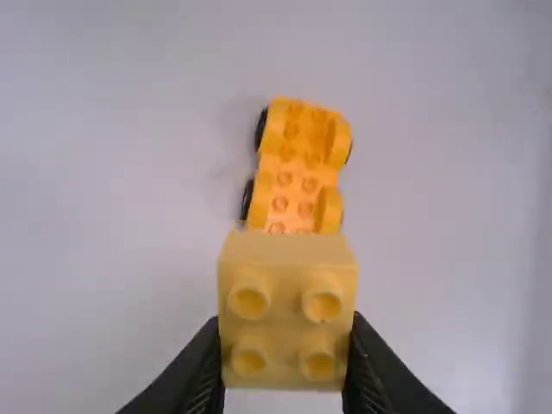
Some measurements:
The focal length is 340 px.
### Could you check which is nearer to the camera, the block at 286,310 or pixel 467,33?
the block at 286,310

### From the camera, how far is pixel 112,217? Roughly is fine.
0.20 metres

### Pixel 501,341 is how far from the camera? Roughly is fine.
0.25 metres

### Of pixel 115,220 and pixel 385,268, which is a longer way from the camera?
pixel 385,268

